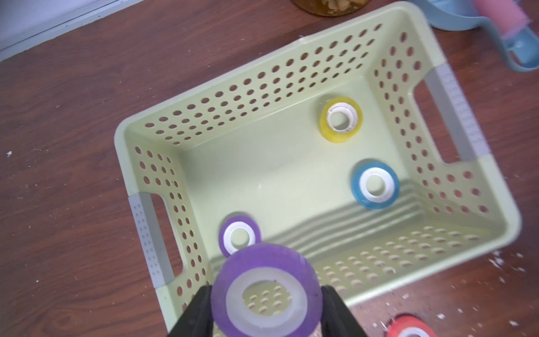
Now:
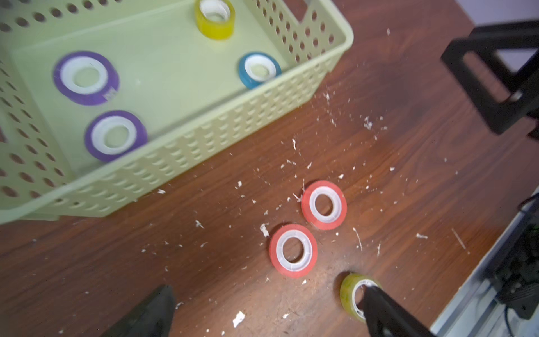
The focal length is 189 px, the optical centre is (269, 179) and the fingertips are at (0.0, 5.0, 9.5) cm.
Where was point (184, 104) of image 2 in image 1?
[294, 212]
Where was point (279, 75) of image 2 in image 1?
[398, 197]
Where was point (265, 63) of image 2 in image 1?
[383, 176]
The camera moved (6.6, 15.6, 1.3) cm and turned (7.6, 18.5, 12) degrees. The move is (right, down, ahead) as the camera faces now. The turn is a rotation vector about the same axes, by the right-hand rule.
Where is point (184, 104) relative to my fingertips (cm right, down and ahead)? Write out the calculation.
In image 1: (294, 212)
Lens distortion: small
Corrected for the turn = (294, 212) rotated by (-7.6, -18.5, -12) degrees = (242, 239)
Shift in y = 239 - 104 = 135 px
Pixels from centre = 239 - 179 = 60 px
Depth = (focal length · move down - pixels from centre · move ahead) / shift = (189 · 15.6 - 60 · 1.3) / 135 = (2948.4 - 78) / 135 = 2870.4 / 135 = 21.3 cm
Right of the camera ≈ -9.6 cm
Down from the camera ≈ -7.9 cm
Offset = (right, down, depth) - fingertips = (-9.6, -7.9, 21.3) - (0.0, 5.0, 9.5) = (-9.6, -12.9, 11.8) cm
Is that point where the fingertips would close? no
